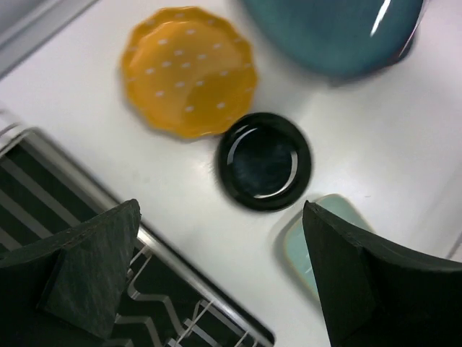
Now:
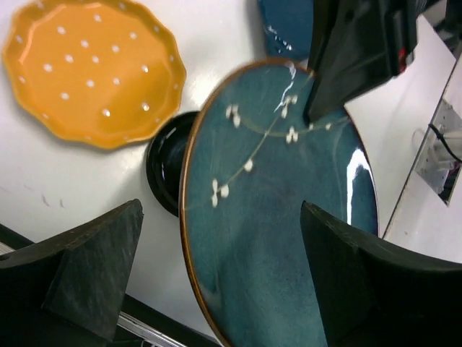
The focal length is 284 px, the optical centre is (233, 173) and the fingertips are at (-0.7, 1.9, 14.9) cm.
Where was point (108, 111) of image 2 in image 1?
[191, 108]
